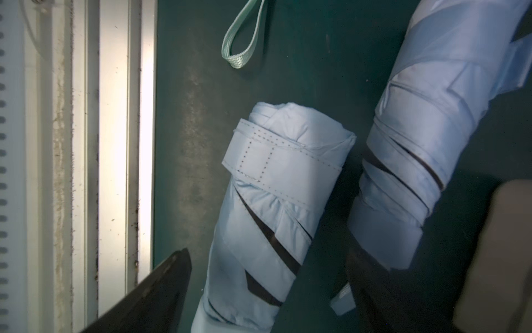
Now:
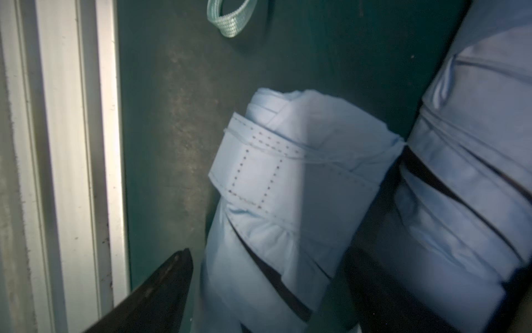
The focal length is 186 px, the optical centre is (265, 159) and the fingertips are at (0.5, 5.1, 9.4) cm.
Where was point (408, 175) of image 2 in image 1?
[364, 162]
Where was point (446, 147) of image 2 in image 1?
[383, 140]
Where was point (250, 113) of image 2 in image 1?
[251, 118]
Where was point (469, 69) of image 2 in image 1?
[395, 89]
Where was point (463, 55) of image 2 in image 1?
[393, 80]
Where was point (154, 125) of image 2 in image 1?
[179, 130]
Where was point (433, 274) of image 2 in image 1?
[378, 225]
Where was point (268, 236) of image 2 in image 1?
[265, 203]
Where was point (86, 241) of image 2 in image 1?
[120, 222]
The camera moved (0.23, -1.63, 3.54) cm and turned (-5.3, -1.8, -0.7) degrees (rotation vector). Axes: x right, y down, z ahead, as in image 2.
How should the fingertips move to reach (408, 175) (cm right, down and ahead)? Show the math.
Same point in image 1: (364, 162)
Lens distortion: small
With the camera's turn undone = (364, 162) rotated by (5.3, 1.8, 0.7) degrees = (372, 146)
Parallax in x = 372 − 408 = -36 px
Pixels from centre = 372 − 265 = 107 px
Depth = (focal length × move right − pixels from centre × move ahead) ÷ parallax = (186 × 0.23 − 107 × 3.54) ÷ (-36) = (42.78 − 378.78) ÷ (-36) = -336 ÷ (-36) = 9.3 cm
Right of the camera = (x − centre x) × depth ÷ focal length = (408 − 265) × 9.3 ÷ 186 = 7.2 cm
Down from the camera = (y − centre y) × depth ÷ focal length = (175 − 159) × 9.3 ÷ 186 = 0.8 cm
From the fingertips = (right, down, depth) − fingertips = (7.2, 0.8, 9.3) − (0.5, 5.1, 9.4) = (6.7, -4.3, -0.1) cm
Between the fingers? no
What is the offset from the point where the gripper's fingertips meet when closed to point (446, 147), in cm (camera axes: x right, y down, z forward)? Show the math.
Same point in image 1: (383, 140)
Lens distortion: small
With the camera's turn undone = (383, 140) rotated by (5.3, 1.8, 0.7) degrees = (393, 123)
Parallax in x = 393 − 446 = -53 px
Pixels from centre = 393 − 265 = 128 px
Depth = (focal length × move right − pixels from centre × move ahead) ÷ parallax = (186 × 0.23 − 128 × 3.54) ÷ (-53) = (42.78 − 453.12) ÷ (-53) = -410.34 ÷ (-53) = 7.7 cm
Right of the camera = (x − centre x) × depth ÷ focal length = (446 − 265) × 7.7 ÷ 186 = 7.5 cm
Down from the camera = (y − centre y) × depth ÷ focal length = (147 − 159) × 7.7 ÷ 186 = -0.5 cm
From the fingertips = (right, down, depth) − fingertips = (7.5, -0.5, 7.7) − (0.5, 5.1, 9.4) = (7.0, -5.6, -1.7) cm
Between the fingers? no
